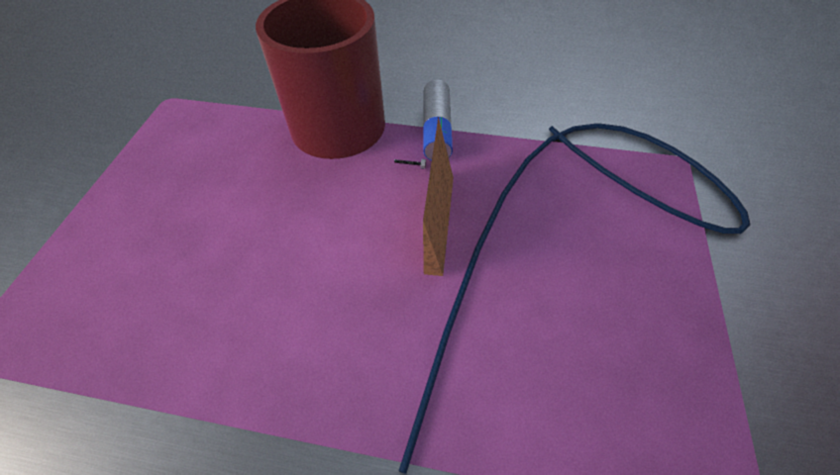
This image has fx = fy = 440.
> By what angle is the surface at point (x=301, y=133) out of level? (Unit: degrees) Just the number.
90
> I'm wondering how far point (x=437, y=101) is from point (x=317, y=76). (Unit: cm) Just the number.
9.7
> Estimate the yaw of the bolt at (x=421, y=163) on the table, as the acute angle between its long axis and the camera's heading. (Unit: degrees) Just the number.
79
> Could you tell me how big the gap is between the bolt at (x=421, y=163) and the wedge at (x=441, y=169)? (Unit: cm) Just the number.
1.0
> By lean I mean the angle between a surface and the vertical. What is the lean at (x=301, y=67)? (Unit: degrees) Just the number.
0
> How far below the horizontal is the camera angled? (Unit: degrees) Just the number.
55
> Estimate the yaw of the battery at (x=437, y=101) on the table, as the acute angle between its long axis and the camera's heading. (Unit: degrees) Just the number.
2
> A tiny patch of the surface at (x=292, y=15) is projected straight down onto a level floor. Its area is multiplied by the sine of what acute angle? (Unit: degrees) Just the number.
0
